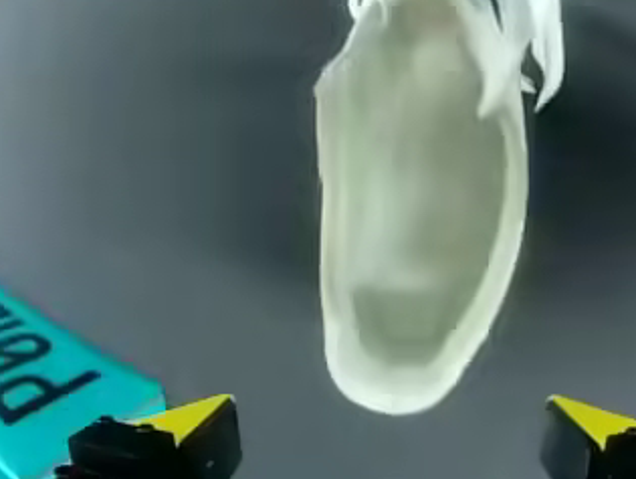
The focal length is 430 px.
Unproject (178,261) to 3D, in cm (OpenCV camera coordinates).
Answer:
(-10.1, 1.6, 29.7)

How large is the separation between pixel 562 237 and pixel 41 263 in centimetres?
43.9

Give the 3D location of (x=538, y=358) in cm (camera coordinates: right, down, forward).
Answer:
(13.0, 7.3, 22.4)

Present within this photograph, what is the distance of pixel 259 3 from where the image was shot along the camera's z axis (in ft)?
0.847

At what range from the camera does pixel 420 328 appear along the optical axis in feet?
0.530

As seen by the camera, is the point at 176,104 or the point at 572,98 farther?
the point at 176,104

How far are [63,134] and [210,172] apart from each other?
17.7cm

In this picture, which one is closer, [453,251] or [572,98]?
[453,251]

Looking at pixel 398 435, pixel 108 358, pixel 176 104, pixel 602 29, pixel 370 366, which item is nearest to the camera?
pixel 370 366

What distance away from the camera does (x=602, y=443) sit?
0.065 meters

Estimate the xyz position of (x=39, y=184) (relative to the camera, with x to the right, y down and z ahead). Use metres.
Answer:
(-0.275, -0.052, 0.349)

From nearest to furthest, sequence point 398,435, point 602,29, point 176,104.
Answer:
point 602,29 < point 398,435 < point 176,104

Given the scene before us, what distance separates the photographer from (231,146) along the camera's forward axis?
10.77 inches

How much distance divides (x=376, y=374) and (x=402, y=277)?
41 mm

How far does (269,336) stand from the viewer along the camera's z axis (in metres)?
0.279

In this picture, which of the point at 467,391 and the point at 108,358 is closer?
the point at 467,391

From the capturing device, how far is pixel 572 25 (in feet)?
0.643

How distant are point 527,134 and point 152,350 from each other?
309mm

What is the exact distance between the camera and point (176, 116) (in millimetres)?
286

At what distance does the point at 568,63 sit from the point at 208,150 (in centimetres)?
23.4

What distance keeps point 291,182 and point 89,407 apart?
0.220 metres

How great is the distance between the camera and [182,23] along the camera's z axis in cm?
27.9

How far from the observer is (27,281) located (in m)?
0.371
